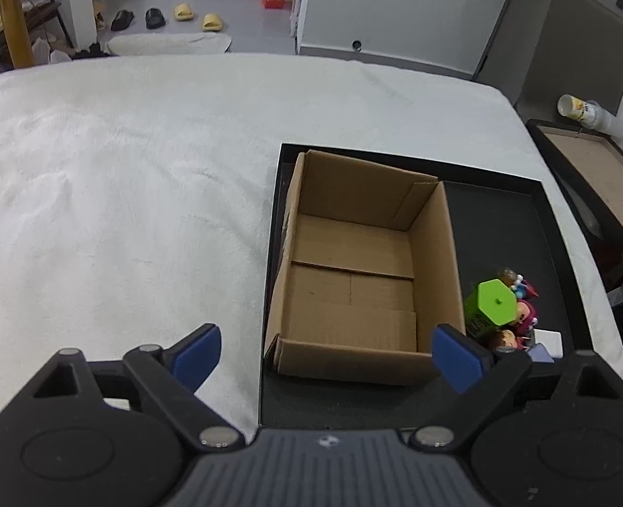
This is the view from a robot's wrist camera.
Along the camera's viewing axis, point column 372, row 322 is 14.1 in out.
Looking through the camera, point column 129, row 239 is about 15.4 in away.
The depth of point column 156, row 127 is 20.2 in.
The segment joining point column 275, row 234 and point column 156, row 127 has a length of 11.4 in.
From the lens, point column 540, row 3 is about 40.6 in away.
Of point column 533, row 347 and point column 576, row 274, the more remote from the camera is point column 576, row 274.
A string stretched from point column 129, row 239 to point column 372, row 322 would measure 11.3 in.
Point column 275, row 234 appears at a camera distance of 15.9 in.
